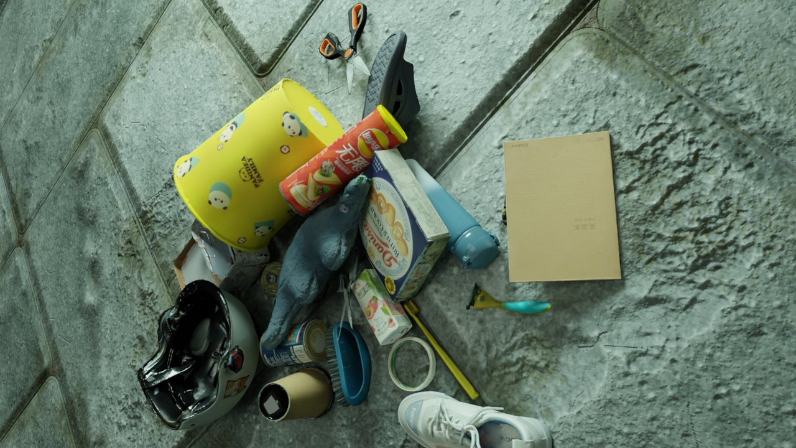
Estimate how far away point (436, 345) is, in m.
0.890
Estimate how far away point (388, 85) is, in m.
0.956
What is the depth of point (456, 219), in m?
0.874
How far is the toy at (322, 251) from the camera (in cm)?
98.0
